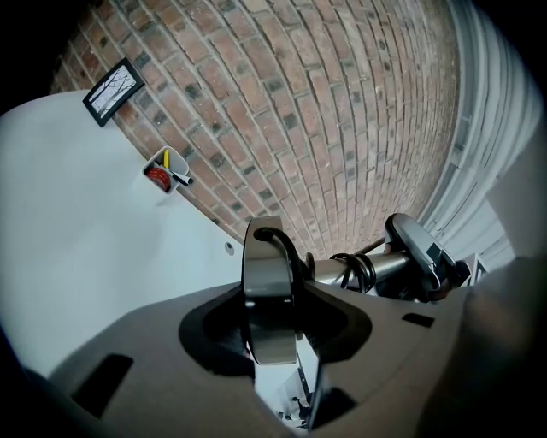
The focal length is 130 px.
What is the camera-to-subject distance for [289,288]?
0.09 meters

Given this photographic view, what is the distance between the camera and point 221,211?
468 mm

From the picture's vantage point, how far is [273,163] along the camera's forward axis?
0.39 metres

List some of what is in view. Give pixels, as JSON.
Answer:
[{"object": "black cord", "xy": [285, 244]}]

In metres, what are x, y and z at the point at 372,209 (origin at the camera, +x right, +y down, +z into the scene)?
(0.615, -0.059, 0.695)

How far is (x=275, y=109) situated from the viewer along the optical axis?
275 millimetres

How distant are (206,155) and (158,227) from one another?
8.96 inches

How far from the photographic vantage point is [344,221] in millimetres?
713

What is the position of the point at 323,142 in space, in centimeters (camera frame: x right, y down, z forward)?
(15.9, -24.4, 36.4)

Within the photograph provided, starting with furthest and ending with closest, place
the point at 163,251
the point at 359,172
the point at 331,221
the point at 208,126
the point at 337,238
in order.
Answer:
the point at 337,238, the point at 331,221, the point at 359,172, the point at 208,126, the point at 163,251

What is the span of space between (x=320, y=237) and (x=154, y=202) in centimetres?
79.2

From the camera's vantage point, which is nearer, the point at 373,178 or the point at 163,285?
the point at 163,285

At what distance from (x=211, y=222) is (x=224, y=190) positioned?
0.14m

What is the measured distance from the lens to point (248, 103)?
25.3 cm

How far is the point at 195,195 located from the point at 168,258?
0.23m

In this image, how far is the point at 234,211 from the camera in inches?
19.04

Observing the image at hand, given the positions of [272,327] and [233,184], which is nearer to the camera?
[272,327]

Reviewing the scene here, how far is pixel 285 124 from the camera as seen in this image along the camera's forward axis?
30.8 centimetres
